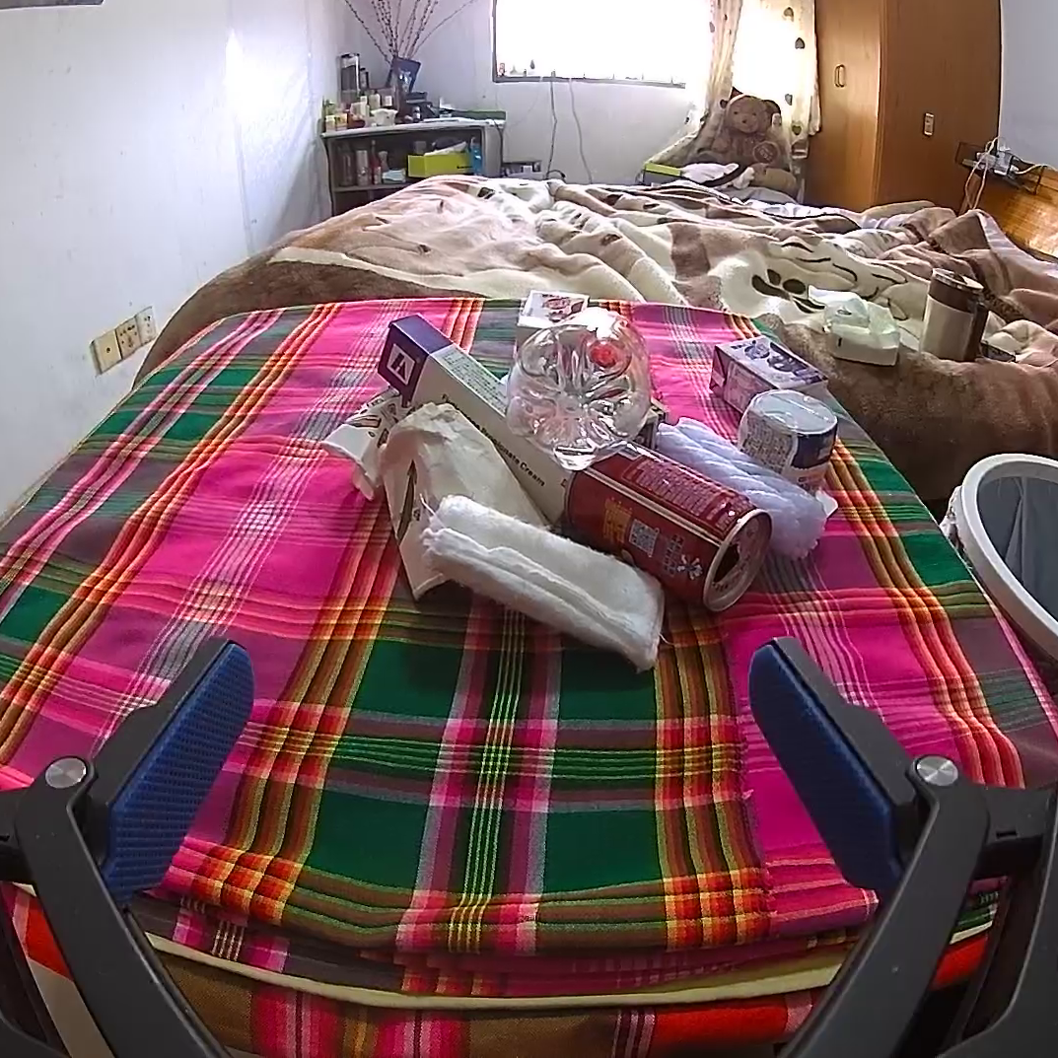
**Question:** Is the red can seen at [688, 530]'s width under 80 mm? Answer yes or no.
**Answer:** yes

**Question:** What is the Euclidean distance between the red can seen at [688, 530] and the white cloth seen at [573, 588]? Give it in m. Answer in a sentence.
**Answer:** Measured point to point, the red can seen at [688, 530] and the white cloth seen at [573, 588] are 0.052 m apart.

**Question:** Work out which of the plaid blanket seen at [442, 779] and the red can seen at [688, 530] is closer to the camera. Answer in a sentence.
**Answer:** Between the plaid blanket seen at [442, 779] and the red can seen at [688, 530], the one closer to the camera is the plaid blanket.

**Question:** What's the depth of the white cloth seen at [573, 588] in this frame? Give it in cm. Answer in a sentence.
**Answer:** The distance from the camera to the white cloth seen at [573, 588] is 22.5 cm.

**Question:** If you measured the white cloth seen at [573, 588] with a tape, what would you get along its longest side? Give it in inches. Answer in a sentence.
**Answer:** The span of the white cloth seen at [573, 588] along its longest direction is 4.0 in.

